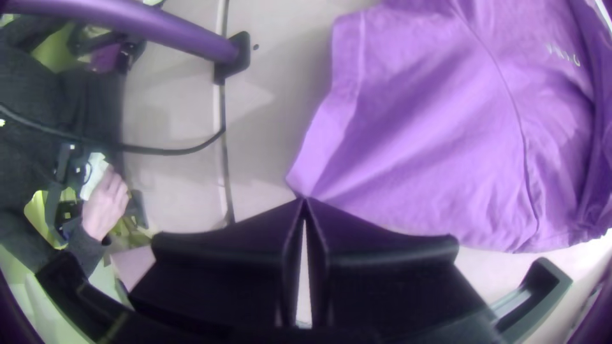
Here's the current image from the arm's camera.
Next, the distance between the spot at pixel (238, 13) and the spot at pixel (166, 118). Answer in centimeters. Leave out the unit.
18.8
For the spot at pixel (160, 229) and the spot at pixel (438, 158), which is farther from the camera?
spot at pixel (160, 229)
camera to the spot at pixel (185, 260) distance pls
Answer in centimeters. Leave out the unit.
3.5
